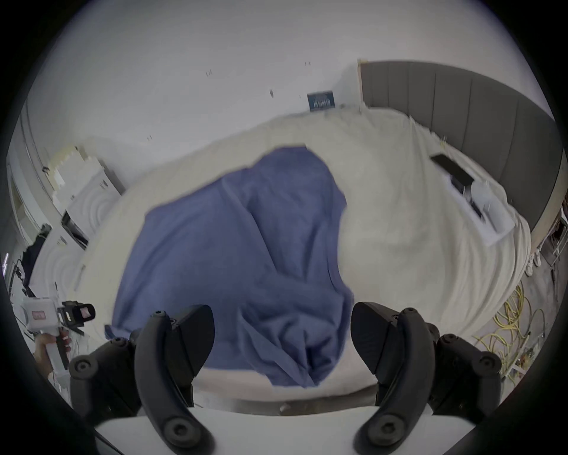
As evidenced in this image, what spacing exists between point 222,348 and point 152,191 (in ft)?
2.696

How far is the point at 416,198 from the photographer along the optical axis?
10.56 inches

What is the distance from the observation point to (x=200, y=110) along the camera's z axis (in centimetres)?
86.6

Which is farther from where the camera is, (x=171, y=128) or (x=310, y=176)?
(x=171, y=128)

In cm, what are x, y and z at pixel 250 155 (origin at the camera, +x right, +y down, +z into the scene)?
(-12.3, -25.6, 55.8)

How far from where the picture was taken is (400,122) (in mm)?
491

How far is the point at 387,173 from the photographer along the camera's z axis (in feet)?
1.091

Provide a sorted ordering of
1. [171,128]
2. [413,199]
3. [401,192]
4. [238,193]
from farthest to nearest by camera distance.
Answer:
[171,128], [238,193], [401,192], [413,199]

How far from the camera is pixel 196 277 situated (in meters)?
0.282

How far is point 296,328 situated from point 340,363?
0.076 metres

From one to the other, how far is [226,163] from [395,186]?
0.557 metres

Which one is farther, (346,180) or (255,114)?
(255,114)

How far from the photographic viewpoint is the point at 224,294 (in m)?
0.250

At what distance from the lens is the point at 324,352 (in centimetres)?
16.2

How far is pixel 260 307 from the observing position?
0.731ft

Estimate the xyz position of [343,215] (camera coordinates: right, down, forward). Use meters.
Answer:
(0.107, -0.023, 0.295)

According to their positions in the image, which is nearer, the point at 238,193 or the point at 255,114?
the point at 238,193

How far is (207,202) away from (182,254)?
161 millimetres

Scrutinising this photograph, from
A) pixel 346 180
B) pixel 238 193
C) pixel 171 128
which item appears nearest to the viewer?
pixel 346 180

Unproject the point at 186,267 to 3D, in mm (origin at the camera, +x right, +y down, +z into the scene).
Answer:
(-201, 80, 303)

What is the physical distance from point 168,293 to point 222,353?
0.174 m

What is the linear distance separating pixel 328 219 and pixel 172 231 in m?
0.387

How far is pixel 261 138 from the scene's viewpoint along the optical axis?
678mm
